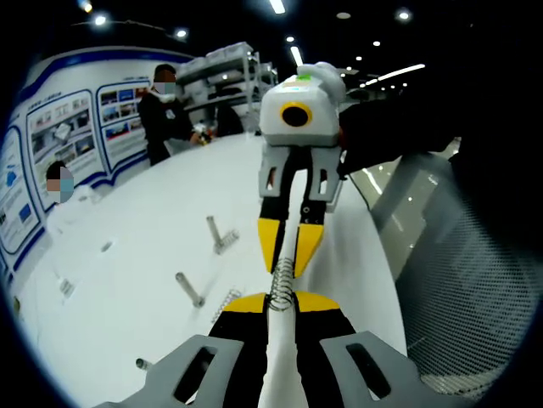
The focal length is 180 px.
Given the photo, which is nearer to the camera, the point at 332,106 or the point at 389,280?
the point at 332,106

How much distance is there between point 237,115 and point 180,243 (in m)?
2.190

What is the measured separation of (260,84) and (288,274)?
9.929 feet

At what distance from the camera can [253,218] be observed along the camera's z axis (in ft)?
1.161

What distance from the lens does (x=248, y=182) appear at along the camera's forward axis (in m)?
0.520

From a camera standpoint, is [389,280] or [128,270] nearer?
[389,280]

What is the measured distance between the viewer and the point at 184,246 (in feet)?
0.965

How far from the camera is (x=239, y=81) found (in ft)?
9.940

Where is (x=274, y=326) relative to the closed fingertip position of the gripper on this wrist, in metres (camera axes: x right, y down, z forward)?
(-0.005, 0.071, 0.052)

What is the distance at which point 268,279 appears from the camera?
8.93 inches

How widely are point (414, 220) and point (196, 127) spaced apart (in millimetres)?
1644

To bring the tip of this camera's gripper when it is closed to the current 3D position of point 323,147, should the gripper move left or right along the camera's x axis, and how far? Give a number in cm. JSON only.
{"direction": "right", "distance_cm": 4.5}

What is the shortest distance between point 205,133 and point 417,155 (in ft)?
5.113

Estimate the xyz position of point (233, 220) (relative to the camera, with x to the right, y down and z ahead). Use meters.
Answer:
(-0.085, 0.024, 0.356)

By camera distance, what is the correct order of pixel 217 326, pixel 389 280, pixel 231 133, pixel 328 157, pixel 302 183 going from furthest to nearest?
1. pixel 231 133
2. pixel 302 183
3. pixel 389 280
4. pixel 328 157
5. pixel 217 326

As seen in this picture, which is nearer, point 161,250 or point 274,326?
point 274,326

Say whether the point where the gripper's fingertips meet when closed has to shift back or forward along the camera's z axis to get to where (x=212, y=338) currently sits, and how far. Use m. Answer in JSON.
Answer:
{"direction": "back", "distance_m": 0.062}

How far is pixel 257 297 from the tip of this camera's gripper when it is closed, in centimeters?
2.5

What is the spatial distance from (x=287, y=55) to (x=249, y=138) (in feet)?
14.027

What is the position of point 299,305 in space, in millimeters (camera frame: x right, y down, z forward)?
(13, 52, 86)

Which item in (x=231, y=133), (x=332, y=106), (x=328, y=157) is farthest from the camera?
(x=231, y=133)

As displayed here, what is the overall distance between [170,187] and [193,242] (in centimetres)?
38.3

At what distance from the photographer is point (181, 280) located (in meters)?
0.164

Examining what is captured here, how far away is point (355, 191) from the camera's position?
16.22 inches

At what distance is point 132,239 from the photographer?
32.0 cm

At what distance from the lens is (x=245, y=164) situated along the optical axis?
0.690 m

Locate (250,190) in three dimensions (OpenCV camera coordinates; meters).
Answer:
(-0.066, -0.046, 0.469)
